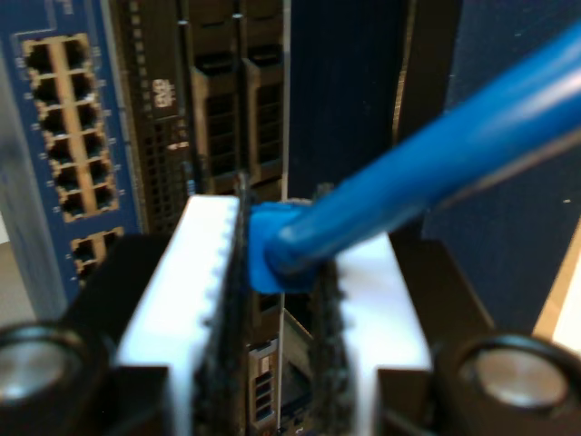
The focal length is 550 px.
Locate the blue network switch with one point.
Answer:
(64, 137)

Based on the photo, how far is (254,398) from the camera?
391mm

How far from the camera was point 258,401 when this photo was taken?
0.395 meters

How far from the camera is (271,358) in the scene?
385mm

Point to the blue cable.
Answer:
[428, 154]

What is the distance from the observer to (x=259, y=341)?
0.368 m
